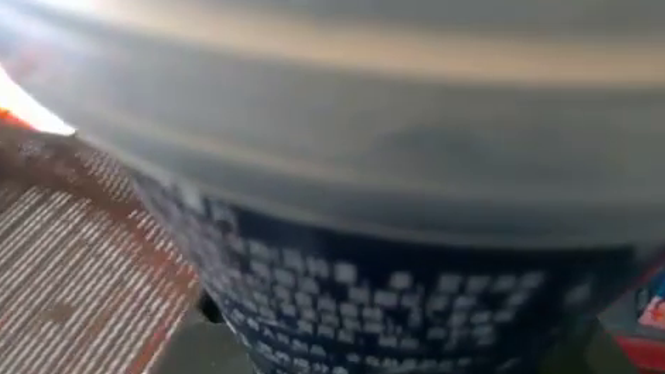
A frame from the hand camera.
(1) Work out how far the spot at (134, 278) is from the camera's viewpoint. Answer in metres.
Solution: 0.48
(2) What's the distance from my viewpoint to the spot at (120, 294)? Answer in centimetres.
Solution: 47
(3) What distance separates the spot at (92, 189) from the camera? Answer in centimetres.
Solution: 56
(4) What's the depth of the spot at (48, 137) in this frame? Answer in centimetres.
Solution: 55
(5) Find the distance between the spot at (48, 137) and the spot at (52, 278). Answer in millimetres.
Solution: 172
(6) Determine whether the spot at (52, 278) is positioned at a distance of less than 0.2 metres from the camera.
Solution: No.
